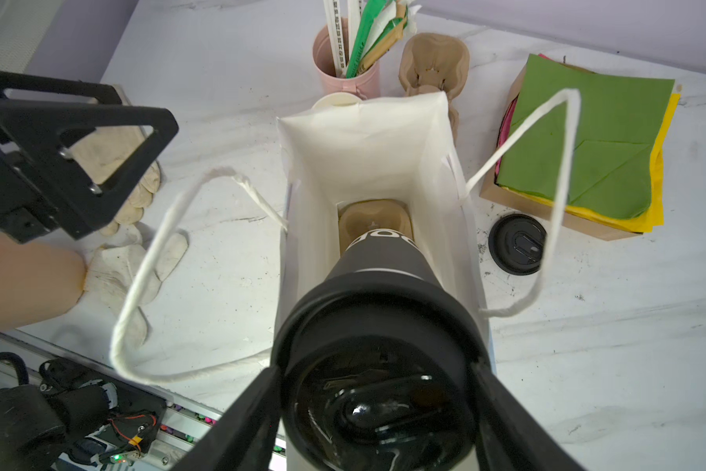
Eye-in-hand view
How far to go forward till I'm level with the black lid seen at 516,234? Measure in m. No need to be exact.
0.29 metres
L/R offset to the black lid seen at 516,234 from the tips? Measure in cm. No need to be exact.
right 22 centimetres
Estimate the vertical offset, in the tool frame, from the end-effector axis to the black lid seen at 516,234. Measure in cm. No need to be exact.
down 10 centimetres
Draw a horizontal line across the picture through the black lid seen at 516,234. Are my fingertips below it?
yes
